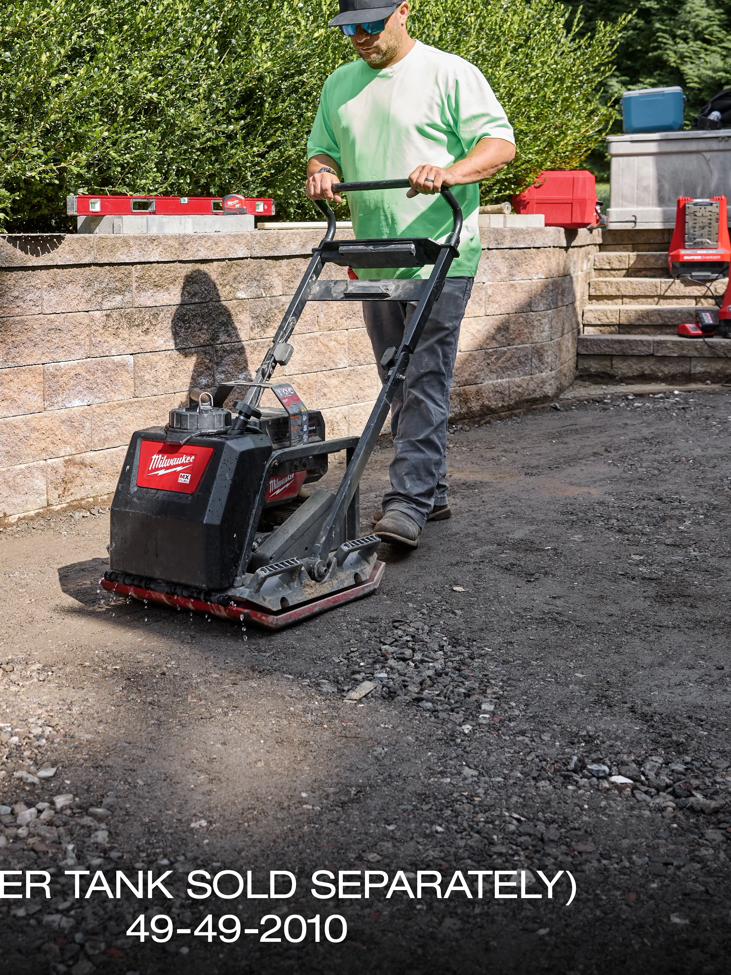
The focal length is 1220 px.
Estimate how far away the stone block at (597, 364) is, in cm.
955.5
